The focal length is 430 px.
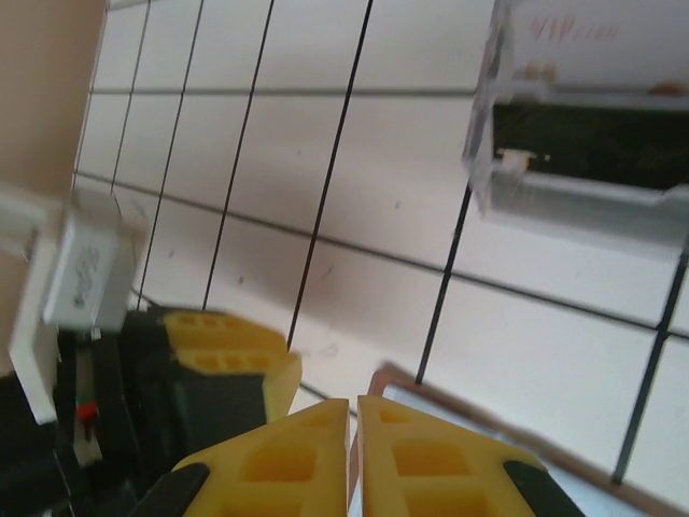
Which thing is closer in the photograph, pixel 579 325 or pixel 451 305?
pixel 579 325

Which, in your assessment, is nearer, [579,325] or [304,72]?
[579,325]

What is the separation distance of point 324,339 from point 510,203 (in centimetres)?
14.5

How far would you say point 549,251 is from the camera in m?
0.207

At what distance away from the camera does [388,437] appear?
0.071 metres

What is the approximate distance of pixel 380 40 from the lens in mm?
275

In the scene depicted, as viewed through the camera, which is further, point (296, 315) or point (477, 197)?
point (296, 315)

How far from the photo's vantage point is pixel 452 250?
23.6 centimetres

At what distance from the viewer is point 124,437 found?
144mm

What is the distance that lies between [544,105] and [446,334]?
0.406 ft

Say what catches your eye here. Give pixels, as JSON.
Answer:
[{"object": "clear stand", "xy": [587, 141]}]

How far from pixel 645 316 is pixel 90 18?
66.7cm

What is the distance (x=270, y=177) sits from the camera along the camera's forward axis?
12.76 inches

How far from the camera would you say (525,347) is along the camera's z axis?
0.210 m

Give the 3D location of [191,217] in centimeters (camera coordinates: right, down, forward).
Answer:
(-13.6, -4.1, 37.9)

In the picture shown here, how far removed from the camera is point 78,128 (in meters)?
0.552

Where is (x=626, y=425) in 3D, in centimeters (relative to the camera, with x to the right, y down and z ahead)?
(12.3, 7.1, 18.3)

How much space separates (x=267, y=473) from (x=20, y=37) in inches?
25.24
